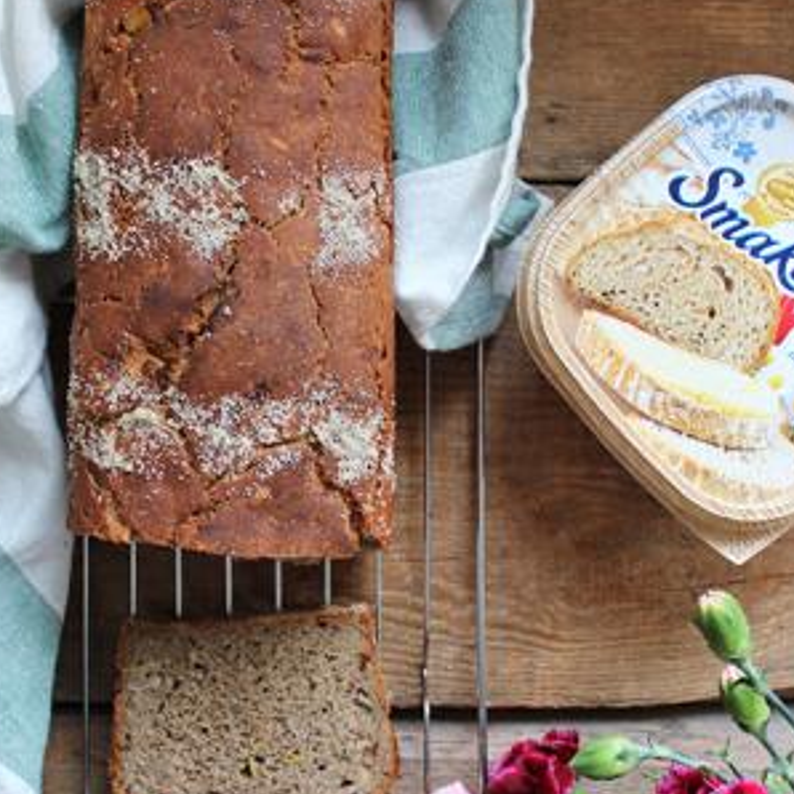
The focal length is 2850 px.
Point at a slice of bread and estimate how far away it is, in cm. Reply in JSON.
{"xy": [251, 723], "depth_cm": 105.2}
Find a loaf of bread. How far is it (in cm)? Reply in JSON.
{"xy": [235, 198], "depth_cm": 98.0}
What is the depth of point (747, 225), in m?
1.038
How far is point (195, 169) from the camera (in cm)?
98.1
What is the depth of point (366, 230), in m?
0.992
